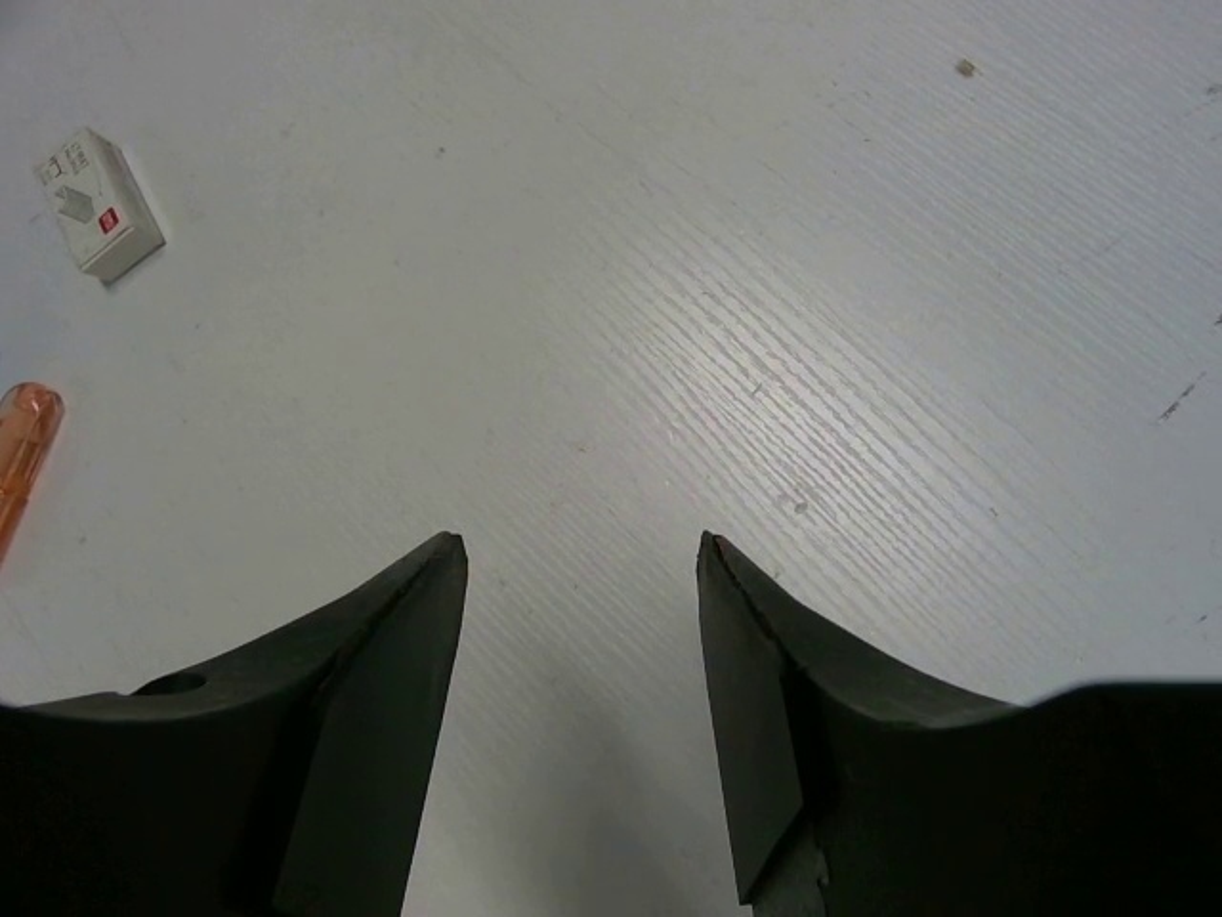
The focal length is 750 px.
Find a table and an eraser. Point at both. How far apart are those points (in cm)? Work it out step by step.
Table: at (860, 287), depth: about 24.5 cm
Eraser: at (100, 203), depth: about 29.4 cm
Difference in the image plane: about 28.9 cm
Depth difference = 29.4 - 24.5 = 4.9 cm
Straight-line distance = sqrt(difference in the image plane^2 + depth difference^2) = sqrt(28.9^2 + 4.9^2) = 29.3 cm
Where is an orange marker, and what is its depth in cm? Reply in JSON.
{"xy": [23, 447], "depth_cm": 29.5}
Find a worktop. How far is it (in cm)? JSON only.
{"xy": [802, 287], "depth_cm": 24.9}
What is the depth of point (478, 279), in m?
0.273
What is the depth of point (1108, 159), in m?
0.235
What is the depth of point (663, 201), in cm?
26.3
